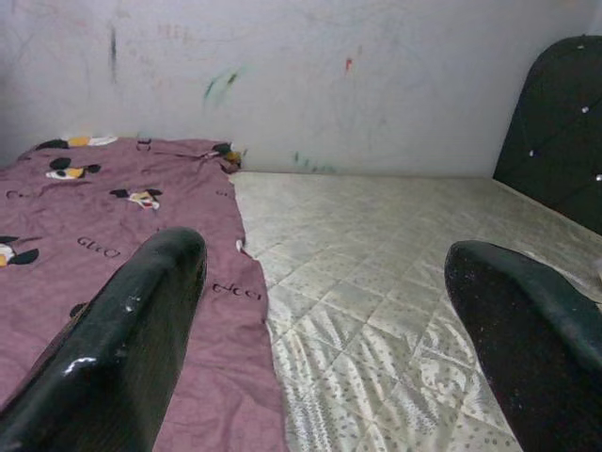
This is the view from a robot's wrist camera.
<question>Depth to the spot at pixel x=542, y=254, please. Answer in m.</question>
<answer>1.023 metres</answer>
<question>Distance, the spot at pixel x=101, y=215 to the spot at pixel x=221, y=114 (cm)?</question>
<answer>54.3 centimetres</answer>
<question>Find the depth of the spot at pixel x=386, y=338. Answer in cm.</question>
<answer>65.7 centimetres</answer>
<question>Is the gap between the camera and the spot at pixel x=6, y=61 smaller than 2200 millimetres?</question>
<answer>yes</answer>
